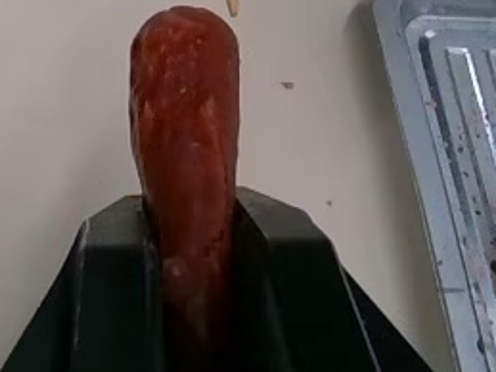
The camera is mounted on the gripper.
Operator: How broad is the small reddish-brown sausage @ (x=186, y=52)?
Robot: 0.010 m.
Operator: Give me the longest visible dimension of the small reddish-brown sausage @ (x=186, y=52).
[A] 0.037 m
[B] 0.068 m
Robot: [A]
